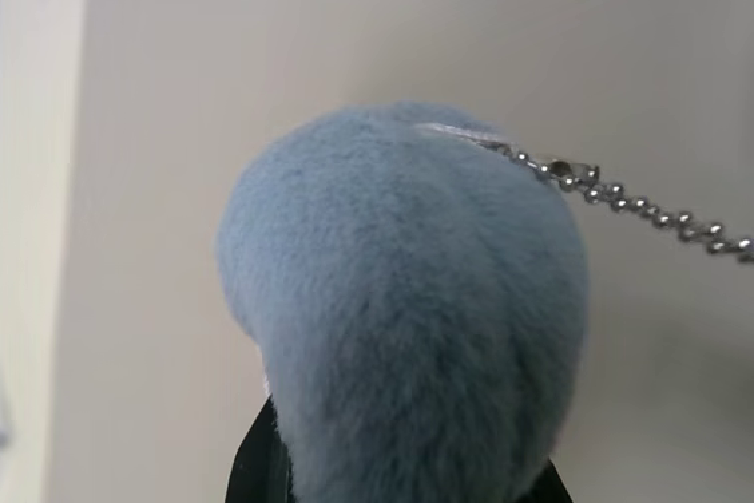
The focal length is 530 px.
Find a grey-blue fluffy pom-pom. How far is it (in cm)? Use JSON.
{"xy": [413, 327], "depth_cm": 5.6}
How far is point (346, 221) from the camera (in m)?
0.060
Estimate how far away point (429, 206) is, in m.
0.062
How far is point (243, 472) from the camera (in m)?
0.067
